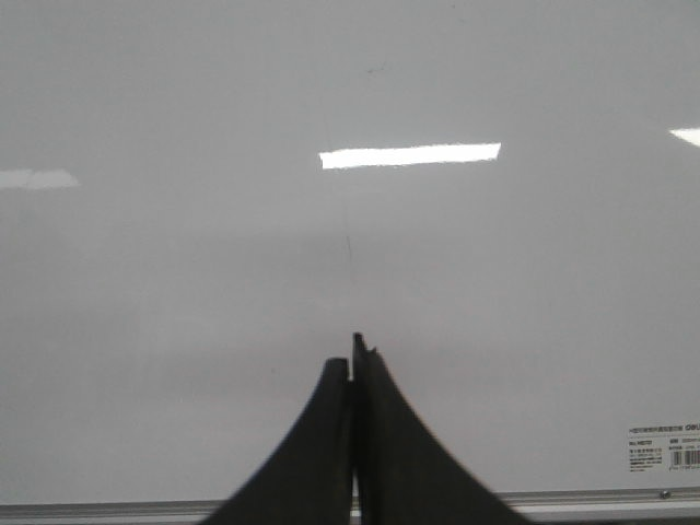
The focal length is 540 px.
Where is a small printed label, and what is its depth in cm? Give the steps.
Location: (666, 446)
Opposite edges: (663, 426), (665, 471)
Size in pixels = sqrt((665 - 663)**2 + (471 - 426)**2) = 45 px
Actual size ~ 2.5 cm
Distance from the camera = focal length * actual size / size in pixels = 540 * 2.5 / 45 = 30.0 cm
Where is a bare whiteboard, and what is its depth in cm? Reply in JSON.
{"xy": [165, 275], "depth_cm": 30.5}
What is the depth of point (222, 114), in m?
0.303
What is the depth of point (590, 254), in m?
0.293
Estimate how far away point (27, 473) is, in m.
0.310
